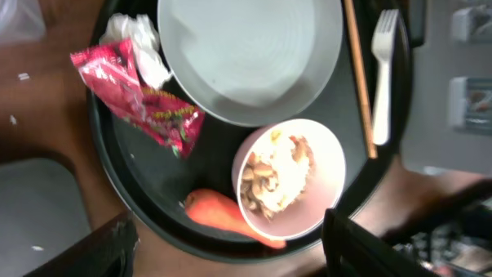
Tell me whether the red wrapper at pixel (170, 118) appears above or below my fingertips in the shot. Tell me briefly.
The red wrapper at pixel (170, 118) appears above the fingertips in the shot.
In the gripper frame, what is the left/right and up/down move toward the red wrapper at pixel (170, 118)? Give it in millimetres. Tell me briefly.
Move 54 mm to the left and 22 mm down.
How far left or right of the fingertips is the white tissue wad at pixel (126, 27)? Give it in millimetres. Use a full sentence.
For the fingers to line up with the white tissue wad at pixel (126, 27), the hand should shift 76 mm to the left.
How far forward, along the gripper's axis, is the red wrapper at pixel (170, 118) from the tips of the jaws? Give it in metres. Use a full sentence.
For the fingertips to be even with the red wrapper at pixel (170, 118), the arm must advance 0.143 m.
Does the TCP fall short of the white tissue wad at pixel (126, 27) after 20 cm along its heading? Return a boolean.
False
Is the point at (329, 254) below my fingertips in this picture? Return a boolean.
True.
